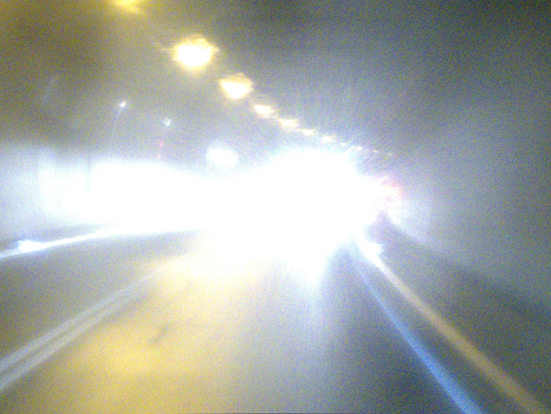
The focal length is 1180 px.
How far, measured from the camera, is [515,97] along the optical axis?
53.1ft

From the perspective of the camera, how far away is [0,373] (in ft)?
31.4

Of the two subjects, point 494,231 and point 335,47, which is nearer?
point 494,231

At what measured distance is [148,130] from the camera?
48132 millimetres

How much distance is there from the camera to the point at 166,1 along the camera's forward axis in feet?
75.3

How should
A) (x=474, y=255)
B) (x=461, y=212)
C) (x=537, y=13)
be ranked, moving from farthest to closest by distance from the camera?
(x=461, y=212)
(x=474, y=255)
(x=537, y=13)

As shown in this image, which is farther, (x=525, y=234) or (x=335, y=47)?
(x=335, y=47)

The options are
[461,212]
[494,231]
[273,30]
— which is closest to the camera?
[494,231]

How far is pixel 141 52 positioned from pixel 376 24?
745cm

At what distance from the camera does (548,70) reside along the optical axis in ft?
43.6

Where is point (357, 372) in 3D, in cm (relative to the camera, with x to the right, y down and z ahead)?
(68, 136, 979)

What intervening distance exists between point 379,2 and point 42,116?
12617 mm

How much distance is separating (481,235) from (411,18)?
22.1ft

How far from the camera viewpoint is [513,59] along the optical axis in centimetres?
1580

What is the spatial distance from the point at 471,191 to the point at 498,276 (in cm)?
475

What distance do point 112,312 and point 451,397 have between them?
6.29 meters

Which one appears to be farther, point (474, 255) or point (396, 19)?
point (396, 19)

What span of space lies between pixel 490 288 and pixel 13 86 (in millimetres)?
16575

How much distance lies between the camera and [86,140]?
3652 centimetres

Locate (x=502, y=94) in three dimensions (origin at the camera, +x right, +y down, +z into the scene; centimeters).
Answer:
(324, -159, 1689)

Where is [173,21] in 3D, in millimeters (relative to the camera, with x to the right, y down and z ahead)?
(-2115, -3805, 24358)

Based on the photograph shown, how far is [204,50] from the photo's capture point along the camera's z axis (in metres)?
29.9

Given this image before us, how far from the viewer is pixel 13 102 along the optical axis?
29.1m
